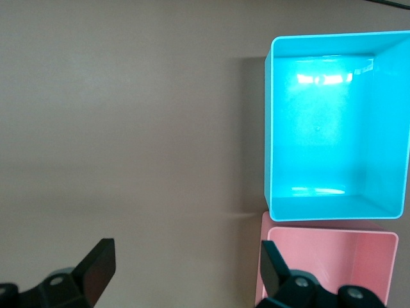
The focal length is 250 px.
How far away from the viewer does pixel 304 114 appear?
51.8 cm

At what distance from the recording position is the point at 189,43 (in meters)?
0.499

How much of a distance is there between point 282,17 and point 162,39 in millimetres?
244

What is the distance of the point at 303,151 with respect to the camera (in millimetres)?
532

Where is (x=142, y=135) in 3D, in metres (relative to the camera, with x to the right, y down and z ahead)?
(-0.136, -0.041, 0.533)

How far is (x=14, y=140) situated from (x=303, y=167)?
2.097ft

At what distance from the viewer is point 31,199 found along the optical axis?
0.564 m

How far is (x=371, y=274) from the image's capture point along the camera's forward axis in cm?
52.0

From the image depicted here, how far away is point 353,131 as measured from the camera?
0.521 metres

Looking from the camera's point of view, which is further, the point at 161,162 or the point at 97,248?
the point at 161,162

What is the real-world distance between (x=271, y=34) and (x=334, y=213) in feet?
1.213

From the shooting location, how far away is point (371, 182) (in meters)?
0.513

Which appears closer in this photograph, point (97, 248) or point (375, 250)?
point (97, 248)

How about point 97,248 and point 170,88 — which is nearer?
point 97,248

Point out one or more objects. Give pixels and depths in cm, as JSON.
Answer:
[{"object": "blue bin", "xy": [333, 128], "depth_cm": 52.2}]

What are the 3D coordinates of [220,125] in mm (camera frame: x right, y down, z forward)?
(30, -62, 525)

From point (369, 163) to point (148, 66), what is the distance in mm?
505

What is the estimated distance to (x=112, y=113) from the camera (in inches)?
20.75
